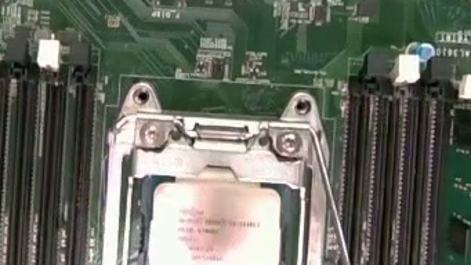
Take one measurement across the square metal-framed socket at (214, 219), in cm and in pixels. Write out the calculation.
Real size ≈ 7.7 cm
Endpoints: (104, 218), (325, 222)
Size in the image = √((325 − 104)² + (222 − 218)²) = 221 px
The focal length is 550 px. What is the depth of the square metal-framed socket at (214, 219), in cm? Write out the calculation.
Depth = focal length × real size ÷ size in the image = 550 × 7.7 ÷ 221 = 19.2 cm
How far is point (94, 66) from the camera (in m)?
0.194
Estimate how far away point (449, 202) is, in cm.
18.1
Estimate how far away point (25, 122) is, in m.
0.190
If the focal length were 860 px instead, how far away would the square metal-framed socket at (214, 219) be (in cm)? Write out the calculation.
Depth = focal length × real size ÷ size in the image = 860 × 7.7 ÷ 221 = 30.0 cm
